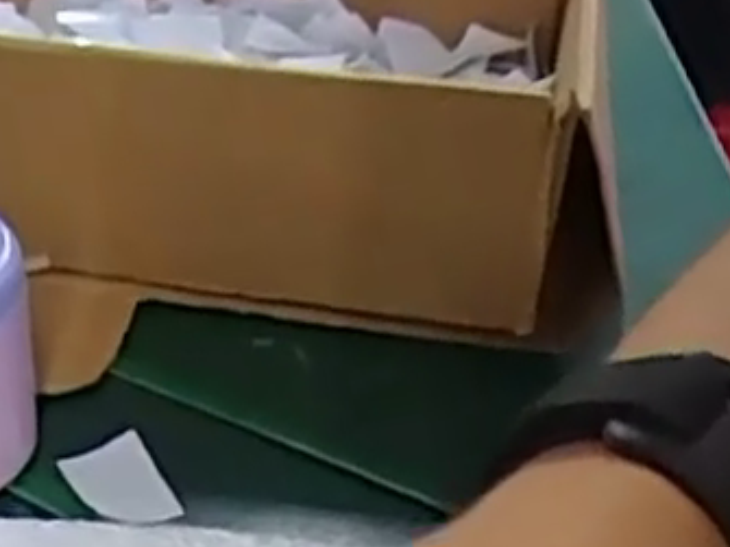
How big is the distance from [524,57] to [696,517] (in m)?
0.328

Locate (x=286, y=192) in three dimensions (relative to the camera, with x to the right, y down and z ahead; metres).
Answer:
(-0.021, -0.022, 0.398)

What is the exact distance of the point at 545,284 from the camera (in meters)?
0.398

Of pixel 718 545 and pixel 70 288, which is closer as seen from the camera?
pixel 718 545

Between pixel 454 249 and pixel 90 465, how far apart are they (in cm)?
11.6

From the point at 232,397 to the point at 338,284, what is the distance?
5.0cm

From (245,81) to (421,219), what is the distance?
60 mm

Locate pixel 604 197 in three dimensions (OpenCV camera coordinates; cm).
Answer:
(6.2, -2.0, 39.1)

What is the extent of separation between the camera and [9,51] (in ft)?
1.241

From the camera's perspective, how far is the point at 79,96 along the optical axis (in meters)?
0.384

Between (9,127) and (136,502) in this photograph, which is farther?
(9,127)

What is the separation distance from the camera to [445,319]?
0.409 m

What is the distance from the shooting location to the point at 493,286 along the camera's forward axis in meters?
0.403

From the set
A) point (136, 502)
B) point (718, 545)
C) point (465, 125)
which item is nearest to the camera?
point (718, 545)

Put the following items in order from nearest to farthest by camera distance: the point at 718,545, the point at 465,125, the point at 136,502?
the point at 718,545
the point at 136,502
the point at 465,125

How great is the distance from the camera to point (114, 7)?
528 millimetres

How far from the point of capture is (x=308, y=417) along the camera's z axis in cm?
37.4

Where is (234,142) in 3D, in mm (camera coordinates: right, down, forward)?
(-35, -34, 390)

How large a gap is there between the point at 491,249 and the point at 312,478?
8.5cm

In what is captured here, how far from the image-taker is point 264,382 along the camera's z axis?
38.8cm

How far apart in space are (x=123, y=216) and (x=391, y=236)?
0.074 meters

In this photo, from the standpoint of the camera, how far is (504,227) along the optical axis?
1.295 ft
